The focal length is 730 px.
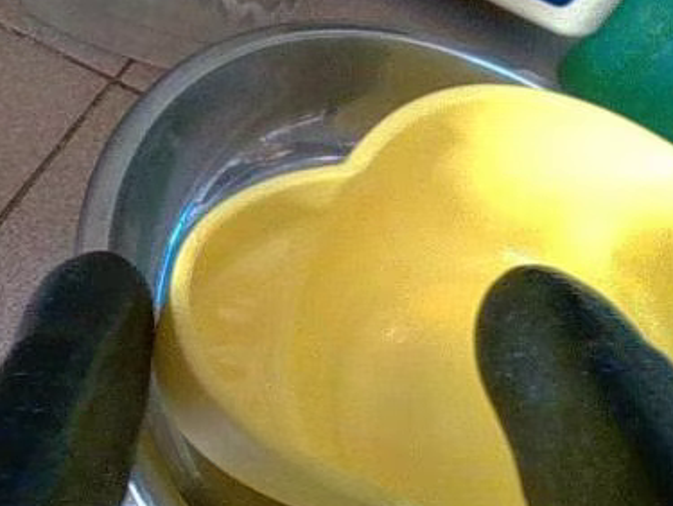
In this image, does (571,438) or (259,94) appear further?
(259,94)

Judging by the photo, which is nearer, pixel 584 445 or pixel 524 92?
pixel 584 445

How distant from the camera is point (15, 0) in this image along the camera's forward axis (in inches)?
7.34

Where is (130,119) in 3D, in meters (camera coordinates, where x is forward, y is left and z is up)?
(0.155, 0.045, 0.029)

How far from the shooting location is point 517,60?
0.255 metres

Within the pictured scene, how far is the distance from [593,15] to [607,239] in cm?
9.4

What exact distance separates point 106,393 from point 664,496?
0.054 m

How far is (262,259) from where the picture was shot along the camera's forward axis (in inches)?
4.79

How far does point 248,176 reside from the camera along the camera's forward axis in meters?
0.182

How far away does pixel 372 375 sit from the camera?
0.485 feet

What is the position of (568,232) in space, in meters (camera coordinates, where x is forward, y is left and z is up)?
(0.173, -0.053, 0.005)

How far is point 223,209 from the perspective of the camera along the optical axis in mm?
111

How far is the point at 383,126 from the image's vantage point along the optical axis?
0.451 feet

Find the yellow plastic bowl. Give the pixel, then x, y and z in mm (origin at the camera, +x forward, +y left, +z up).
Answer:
[410, 311], at (156, -15, -12)

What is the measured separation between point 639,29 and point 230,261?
17.4 cm

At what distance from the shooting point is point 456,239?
0.536 feet

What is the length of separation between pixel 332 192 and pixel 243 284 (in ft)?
0.080

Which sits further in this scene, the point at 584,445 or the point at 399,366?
the point at 399,366
